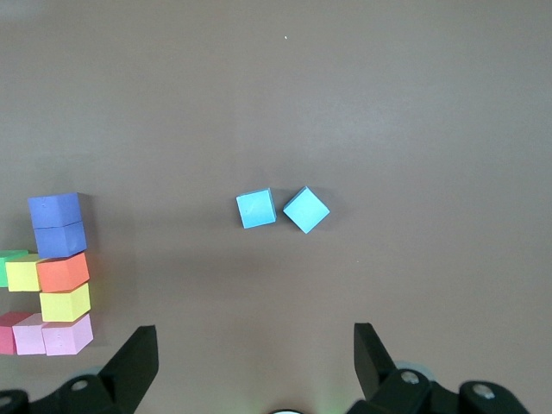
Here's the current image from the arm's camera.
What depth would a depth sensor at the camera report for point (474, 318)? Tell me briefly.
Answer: Maybe 26.5 in.
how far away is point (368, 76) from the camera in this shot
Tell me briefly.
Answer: Close to 24.2 in.
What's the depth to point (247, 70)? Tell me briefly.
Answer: The depth is 24.6 in.
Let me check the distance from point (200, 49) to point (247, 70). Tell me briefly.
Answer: Roughly 3.8 in in a straight line.
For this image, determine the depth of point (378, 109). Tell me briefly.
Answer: I'd estimate 24.5 in.
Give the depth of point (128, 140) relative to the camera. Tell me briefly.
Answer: Roughly 26.0 in.
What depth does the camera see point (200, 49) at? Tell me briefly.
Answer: Around 24.6 in.
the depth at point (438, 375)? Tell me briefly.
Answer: Point (438, 375) sits about 27.5 in away.
